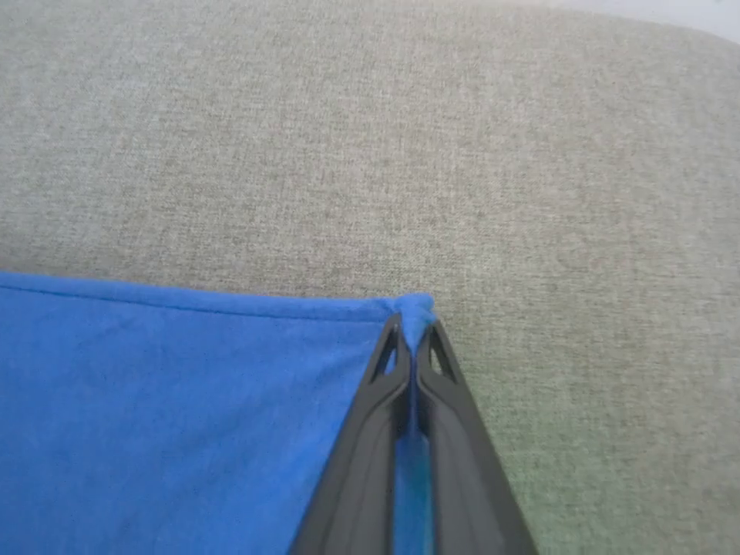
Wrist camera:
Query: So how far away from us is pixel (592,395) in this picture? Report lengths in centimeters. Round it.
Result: The depth is 12 centimeters.
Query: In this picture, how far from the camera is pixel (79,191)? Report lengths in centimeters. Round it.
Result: 15 centimeters.
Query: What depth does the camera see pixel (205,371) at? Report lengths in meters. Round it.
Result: It's 0.12 meters away.
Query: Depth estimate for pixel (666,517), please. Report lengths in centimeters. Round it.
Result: It's 11 centimeters away.
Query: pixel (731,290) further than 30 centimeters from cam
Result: No.
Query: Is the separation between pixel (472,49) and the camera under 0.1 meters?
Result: No.
